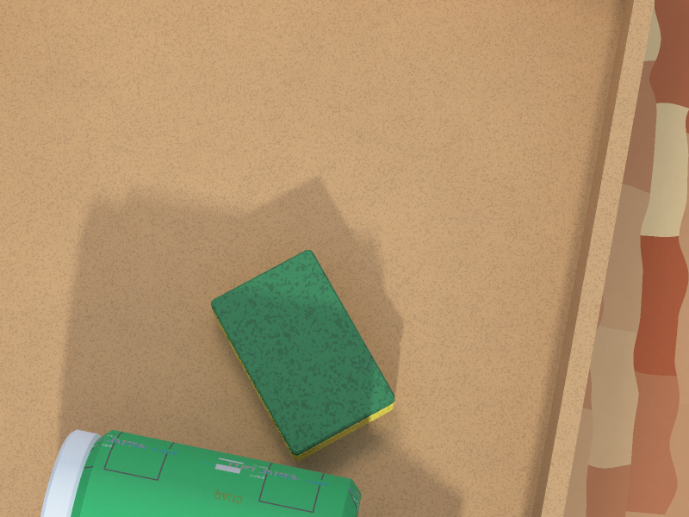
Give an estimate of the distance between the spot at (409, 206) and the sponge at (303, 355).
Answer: The distance separating the spot at (409, 206) and the sponge at (303, 355) is roughly 11.0 centimetres.
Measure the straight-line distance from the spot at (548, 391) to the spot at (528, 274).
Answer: From the spot at (548, 391) to the spot at (528, 274) it is 6.6 centimetres.
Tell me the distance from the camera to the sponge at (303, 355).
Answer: Seen from the camera, the sponge at (303, 355) lies at a depth of 102.9 centimetres.
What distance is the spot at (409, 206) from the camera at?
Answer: Measured from the camera, the spot at (409, 206) is 107.7 centimetres away.
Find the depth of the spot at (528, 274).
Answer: Seen from the camera, the spot at (528, 274) lies at a depth of 106.6 centimetres.
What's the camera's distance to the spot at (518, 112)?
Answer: Judging by eye, the spot at (518, 112) is 109.1 centimetres from the camera.
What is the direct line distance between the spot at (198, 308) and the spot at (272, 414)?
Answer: The segment joining the spot at (198, 308) and the spot at (272, 414) has a length of 8.1 centimetres.
